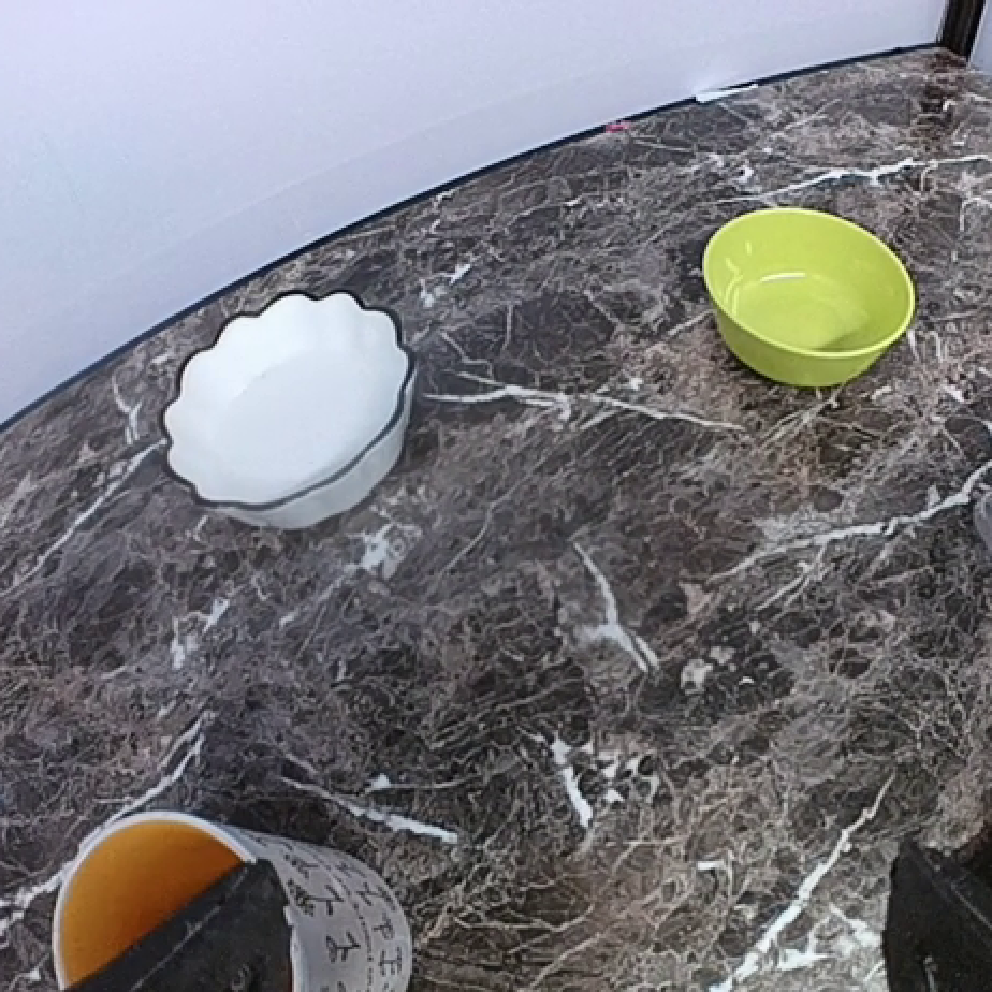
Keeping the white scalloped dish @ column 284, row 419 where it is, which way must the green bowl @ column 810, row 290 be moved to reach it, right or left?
Left.
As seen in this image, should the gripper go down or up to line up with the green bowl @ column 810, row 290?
Up.
